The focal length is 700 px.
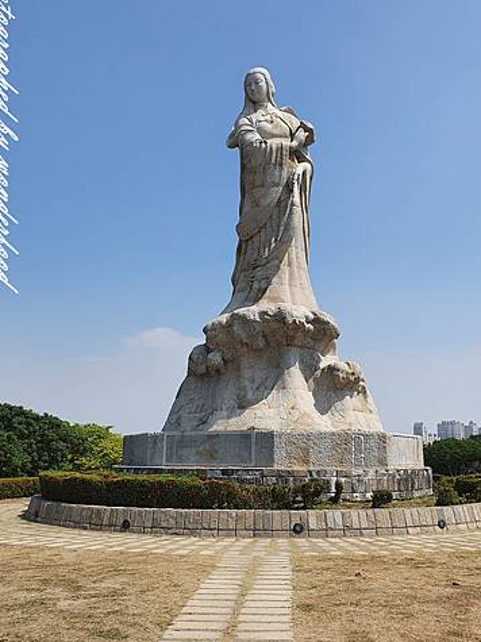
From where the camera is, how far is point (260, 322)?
17.5m

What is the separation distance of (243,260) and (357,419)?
18.6 feet

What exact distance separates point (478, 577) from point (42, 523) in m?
9.56

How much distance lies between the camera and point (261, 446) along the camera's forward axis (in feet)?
50.3

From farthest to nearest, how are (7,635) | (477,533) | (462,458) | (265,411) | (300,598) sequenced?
(462,458), (265,411), (477,533), (300,598), (7,635)

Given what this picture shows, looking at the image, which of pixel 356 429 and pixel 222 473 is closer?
pixel 222 473

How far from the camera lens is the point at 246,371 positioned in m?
18.0

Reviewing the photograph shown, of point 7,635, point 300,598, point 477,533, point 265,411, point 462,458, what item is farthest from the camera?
point 462,458

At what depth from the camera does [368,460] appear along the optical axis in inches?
625

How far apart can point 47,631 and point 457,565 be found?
588cm

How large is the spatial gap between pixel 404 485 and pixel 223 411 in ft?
15.7

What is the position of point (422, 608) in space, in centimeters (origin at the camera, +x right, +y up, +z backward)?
(188, -297, -716)

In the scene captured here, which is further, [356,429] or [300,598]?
[356,429]

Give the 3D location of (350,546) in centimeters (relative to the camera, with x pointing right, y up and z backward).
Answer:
(180, -367, -1132)

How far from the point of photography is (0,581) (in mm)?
8749

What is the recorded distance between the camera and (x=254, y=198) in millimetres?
20151

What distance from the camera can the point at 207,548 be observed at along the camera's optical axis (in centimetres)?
1124

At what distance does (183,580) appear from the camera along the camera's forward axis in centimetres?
859

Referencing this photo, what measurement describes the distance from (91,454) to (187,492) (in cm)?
2329

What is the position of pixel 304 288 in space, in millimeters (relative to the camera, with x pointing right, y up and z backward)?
(1806, 912, -19532)

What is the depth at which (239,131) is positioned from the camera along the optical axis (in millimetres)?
20465

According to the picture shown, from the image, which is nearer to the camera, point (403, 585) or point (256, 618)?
point (256, 618)

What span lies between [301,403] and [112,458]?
21.4 meters
